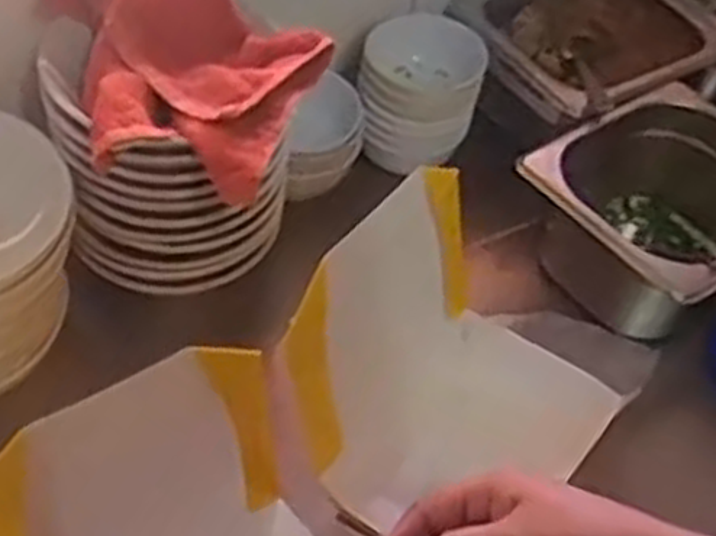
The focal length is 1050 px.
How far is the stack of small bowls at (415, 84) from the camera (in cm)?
83.2
